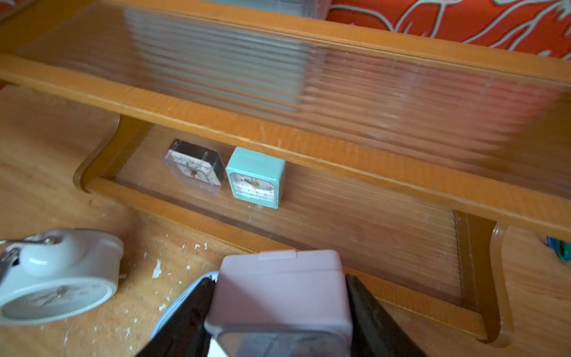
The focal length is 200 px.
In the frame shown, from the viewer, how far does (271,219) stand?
265 mm

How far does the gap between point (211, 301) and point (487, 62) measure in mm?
251

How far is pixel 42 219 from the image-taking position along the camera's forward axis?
0.881ft

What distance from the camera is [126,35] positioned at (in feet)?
0.64

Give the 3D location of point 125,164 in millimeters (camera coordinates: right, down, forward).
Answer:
(-235, -13, 305)

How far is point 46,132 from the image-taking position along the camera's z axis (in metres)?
0.34

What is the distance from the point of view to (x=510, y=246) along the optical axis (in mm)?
249

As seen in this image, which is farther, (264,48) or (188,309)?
(264,48)

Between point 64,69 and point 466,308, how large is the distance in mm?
431

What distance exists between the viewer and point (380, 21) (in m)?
0.40

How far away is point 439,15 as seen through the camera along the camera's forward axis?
1.177 ft

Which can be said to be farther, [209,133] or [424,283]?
[424,283]

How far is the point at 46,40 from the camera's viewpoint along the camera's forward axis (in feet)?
0.62

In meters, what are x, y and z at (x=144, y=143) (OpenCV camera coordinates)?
(-0.220, -0.046, 0.325)

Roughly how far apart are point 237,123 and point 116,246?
196mm

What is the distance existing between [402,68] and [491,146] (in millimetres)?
85

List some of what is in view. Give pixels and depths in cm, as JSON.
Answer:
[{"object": "tiny white square alarm clock", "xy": [277, 290], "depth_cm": 7.6}]

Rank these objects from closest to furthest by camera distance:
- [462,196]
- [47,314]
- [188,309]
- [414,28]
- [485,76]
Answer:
[188,309]
[462,196]
[485,76]
[47,314]
[414,28]
